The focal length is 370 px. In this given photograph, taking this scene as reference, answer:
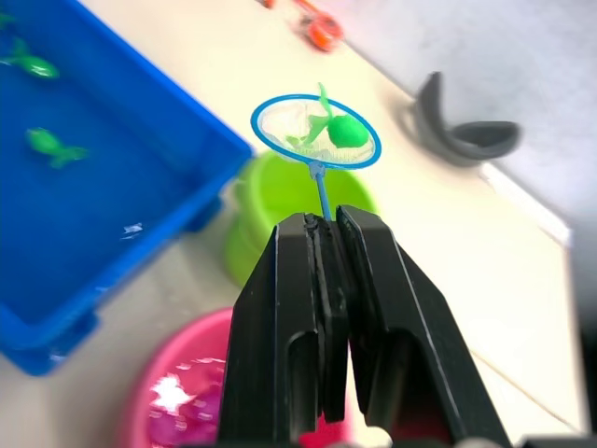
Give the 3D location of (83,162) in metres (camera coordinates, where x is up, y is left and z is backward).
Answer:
(0.045, 0.163, -0.273)

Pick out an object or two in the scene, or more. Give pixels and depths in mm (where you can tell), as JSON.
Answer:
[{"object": "green fish", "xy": [347, 131], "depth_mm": 198}, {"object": "net", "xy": [316, 133]}]

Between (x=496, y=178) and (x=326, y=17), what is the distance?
38.8 centimetres

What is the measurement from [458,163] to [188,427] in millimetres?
525

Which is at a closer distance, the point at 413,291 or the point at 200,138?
the point at 413,291

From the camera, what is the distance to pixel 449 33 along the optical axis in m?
0.56

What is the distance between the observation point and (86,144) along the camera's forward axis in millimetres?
282

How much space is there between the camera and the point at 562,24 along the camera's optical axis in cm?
50.6

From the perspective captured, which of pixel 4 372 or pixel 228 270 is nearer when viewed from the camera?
pixel 4 372

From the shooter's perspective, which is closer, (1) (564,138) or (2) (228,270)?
(2) (228,270)

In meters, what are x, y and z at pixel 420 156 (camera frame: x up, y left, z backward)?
(0.097, -0.181, -0.541)

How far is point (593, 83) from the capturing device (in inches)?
20.93

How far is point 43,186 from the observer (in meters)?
0.25

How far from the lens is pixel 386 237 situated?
72 mm

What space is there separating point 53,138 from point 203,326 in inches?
7.29

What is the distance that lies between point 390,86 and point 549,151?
0.29m

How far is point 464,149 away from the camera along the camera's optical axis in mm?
535

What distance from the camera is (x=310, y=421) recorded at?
6.3cm
